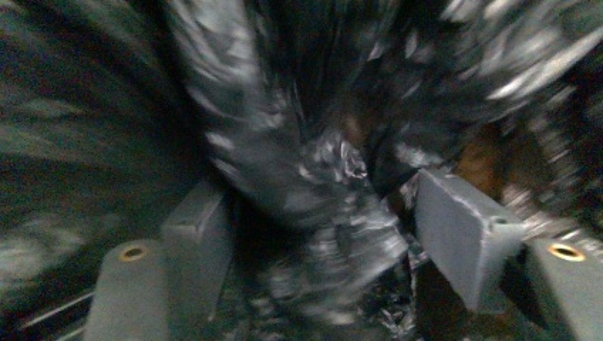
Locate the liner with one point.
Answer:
[320, 213]

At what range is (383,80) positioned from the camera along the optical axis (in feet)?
0.308
